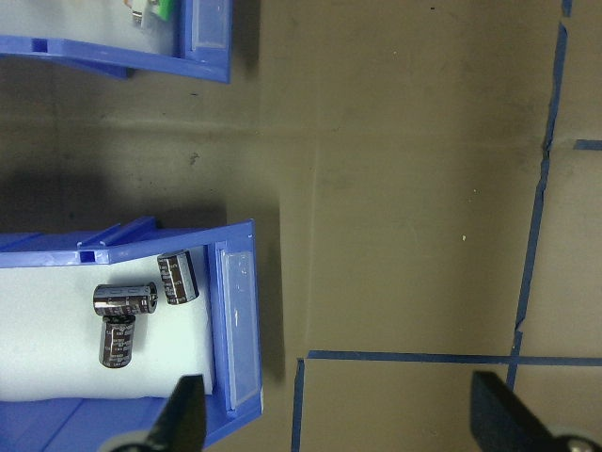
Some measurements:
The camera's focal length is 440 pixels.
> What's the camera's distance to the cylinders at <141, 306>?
~41.1 cm
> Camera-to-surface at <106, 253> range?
~31.9 cm
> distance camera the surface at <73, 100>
~42.2 cm
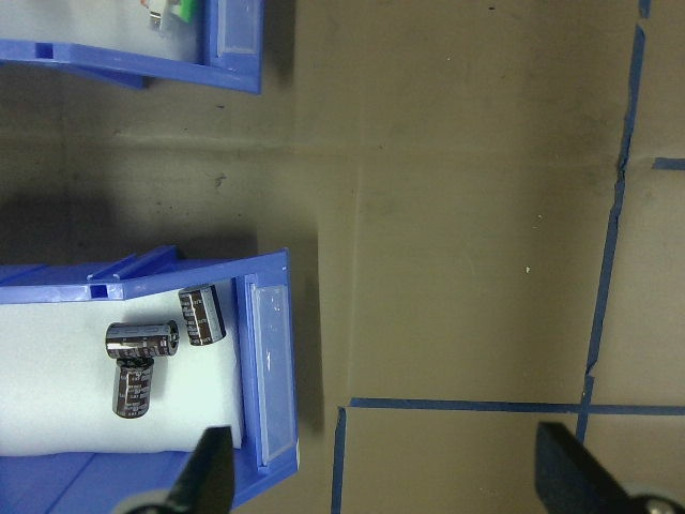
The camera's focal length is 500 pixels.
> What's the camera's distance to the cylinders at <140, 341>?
~40.6 cm
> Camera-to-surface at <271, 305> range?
~38.9 cm
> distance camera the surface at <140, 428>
~44.6 cm
